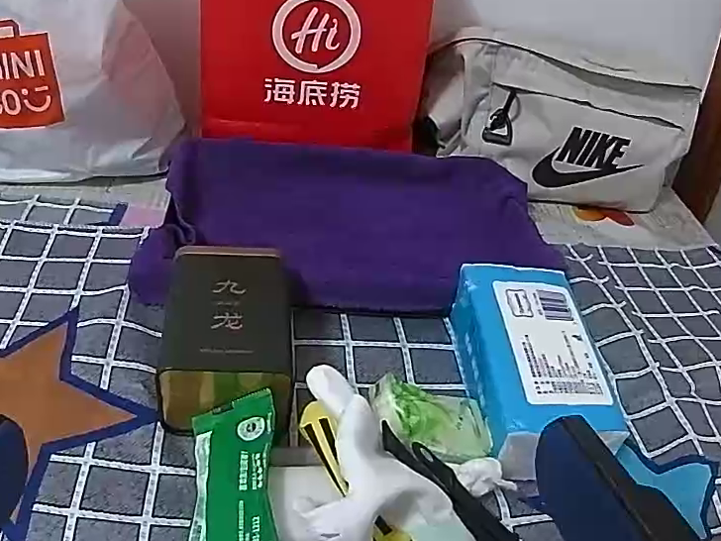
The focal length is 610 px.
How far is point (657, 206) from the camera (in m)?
0.678
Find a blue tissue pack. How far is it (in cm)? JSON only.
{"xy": [537, 351], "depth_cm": 37.2}
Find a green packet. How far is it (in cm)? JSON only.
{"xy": [231, 490], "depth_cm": 30.3}
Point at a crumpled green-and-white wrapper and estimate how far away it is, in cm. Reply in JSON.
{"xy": [427, 412], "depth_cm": 33.9}
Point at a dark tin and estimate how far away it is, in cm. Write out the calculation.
Location: (226, 332)
Opposite edges: (160, 338), (292, 342)
Apparent size = √((292 - 160)² + (342 - 338)²) = 132 px
Physical size ≈ 7.9 cm
Depth = focal length · physical size / apparent size = 610 · 7.9 / 132 = 36.5 cm
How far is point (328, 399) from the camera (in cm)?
31.6
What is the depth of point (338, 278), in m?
0.456
